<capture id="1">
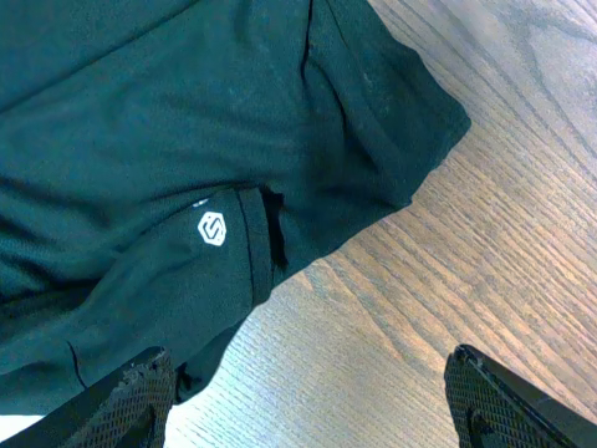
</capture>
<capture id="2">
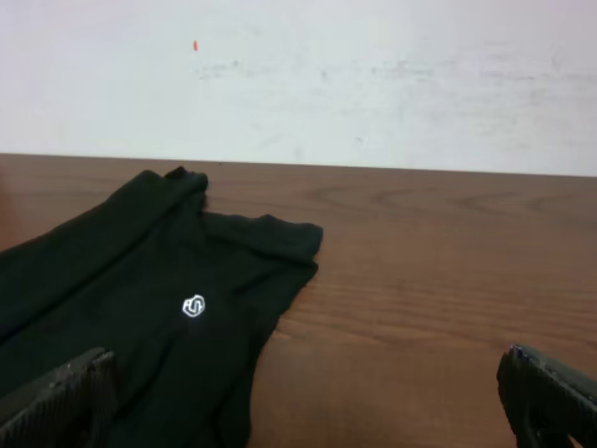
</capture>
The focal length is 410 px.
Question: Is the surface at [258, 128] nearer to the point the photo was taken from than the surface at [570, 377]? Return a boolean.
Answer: False

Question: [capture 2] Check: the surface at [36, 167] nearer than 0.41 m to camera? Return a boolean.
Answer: False

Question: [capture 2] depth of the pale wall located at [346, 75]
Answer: 0.547 m

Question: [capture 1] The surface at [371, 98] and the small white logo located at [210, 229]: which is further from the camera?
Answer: The surface at [371, 98]

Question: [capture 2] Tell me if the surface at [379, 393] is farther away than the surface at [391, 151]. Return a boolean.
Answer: False

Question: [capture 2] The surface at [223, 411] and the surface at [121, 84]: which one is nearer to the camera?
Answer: The surface at [223, 411]

